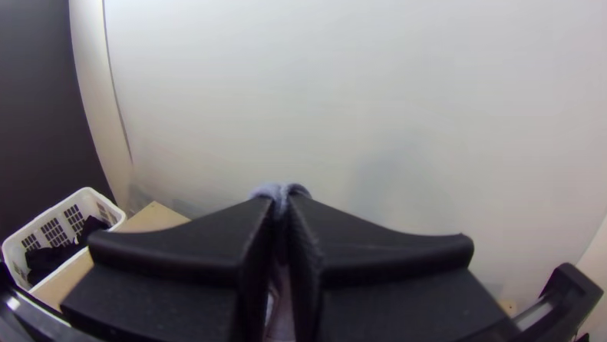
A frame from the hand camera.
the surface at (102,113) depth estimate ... 102.8 centimetres
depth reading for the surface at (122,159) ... 111.7 centimetres
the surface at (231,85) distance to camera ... 63.1 centimetres
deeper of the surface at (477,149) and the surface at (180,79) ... the surface at (180,79)
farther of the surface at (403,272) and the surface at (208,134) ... the surface at (208,134)
